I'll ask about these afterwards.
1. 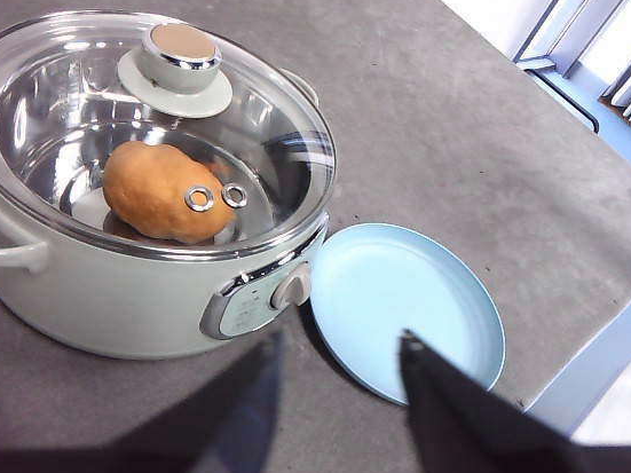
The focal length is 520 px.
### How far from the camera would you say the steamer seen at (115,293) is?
Approximately 31.0 cm.

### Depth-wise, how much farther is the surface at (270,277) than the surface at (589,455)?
Approximately 28.1 cm.

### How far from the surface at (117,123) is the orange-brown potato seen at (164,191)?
Approximately 8.5 cm.

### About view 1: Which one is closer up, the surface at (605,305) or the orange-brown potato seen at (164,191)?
The orange-brown potato seen at (164,191).

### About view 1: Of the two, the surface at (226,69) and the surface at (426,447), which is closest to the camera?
The surface at (426,447).

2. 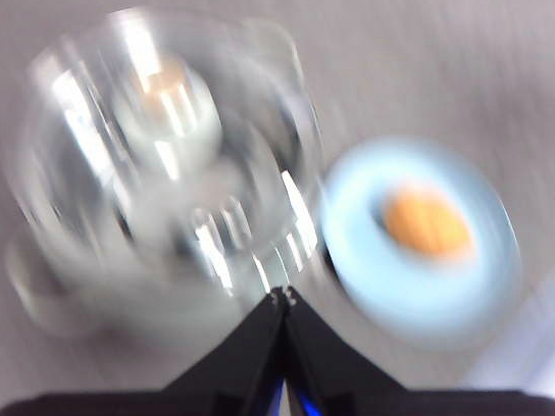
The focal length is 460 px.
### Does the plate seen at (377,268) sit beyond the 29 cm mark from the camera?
Yep.

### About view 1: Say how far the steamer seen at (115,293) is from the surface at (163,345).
Approximately 6.1 cm.

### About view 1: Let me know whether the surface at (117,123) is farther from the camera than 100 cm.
Nope.

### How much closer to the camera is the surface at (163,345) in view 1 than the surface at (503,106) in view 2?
23.7 cm.

